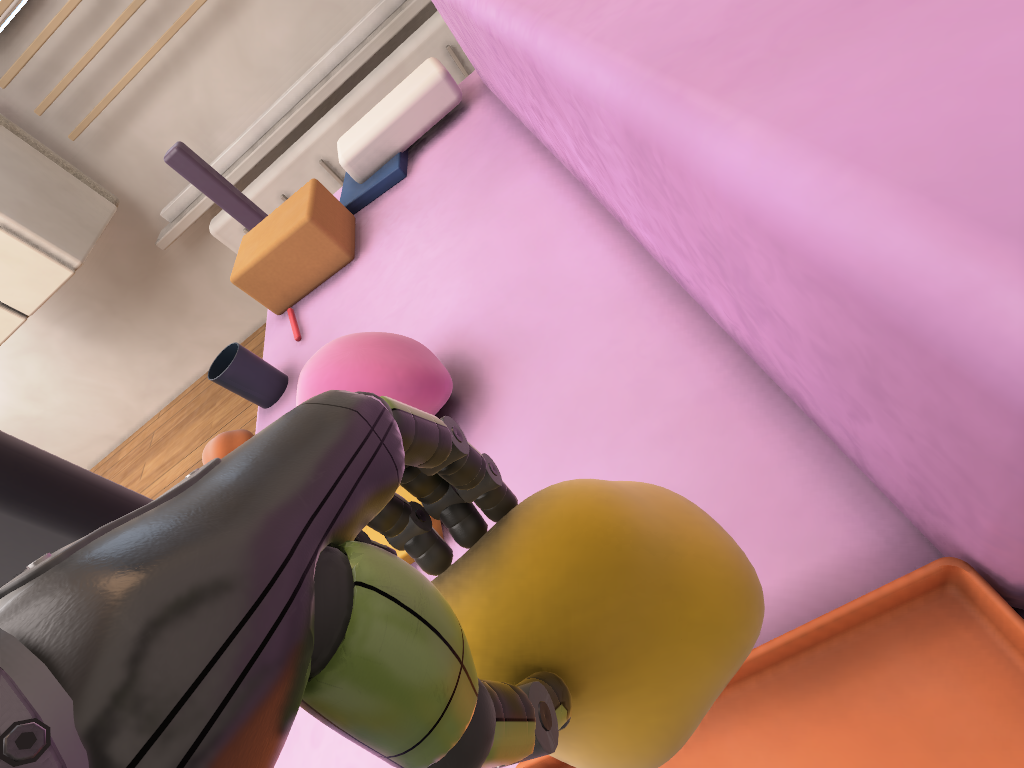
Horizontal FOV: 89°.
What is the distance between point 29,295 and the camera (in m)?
2.061

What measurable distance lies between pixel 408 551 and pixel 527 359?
1.381ft

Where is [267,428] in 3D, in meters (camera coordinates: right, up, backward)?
(-0.054, -0.010, -0.116)

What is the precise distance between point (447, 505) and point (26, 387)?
4.121 m

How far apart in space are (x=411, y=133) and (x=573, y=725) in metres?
1.161

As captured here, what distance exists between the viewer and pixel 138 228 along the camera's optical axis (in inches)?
107.96

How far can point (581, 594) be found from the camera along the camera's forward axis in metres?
0.164

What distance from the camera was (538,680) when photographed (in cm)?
15.4

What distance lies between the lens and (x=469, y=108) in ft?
3.662

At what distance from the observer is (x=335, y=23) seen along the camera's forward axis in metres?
2.410

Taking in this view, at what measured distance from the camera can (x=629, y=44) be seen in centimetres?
35.9

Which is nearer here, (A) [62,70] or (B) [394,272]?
(B) [394,272]

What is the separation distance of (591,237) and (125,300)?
10.711ft

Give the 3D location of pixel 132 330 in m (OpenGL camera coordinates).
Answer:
(-2.246, 0.317, -3.091)

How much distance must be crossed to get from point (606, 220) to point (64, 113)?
2902 mm

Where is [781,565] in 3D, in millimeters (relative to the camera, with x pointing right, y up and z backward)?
(186, -125, -361)

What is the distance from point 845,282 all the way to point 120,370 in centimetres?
396.3

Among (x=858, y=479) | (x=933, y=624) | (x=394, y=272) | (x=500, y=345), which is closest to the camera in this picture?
(x=933, y=624)

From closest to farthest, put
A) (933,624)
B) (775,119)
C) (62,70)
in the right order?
(775,119), (933,624), (62,70)

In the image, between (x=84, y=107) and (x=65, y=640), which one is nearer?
(x=65, y=640)

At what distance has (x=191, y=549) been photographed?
7.3 centimetres

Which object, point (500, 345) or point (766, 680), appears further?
point (500, 345)

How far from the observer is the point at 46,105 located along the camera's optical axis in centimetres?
220.9
